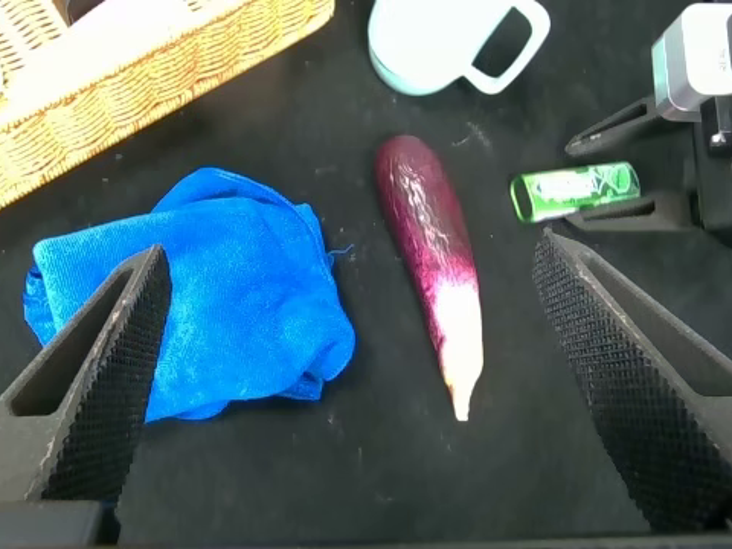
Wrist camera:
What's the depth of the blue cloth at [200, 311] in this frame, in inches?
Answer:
9 in
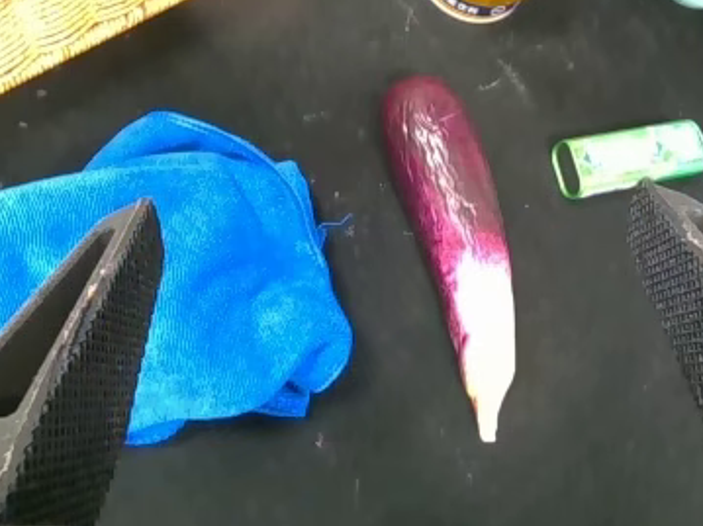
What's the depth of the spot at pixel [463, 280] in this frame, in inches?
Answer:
11 in
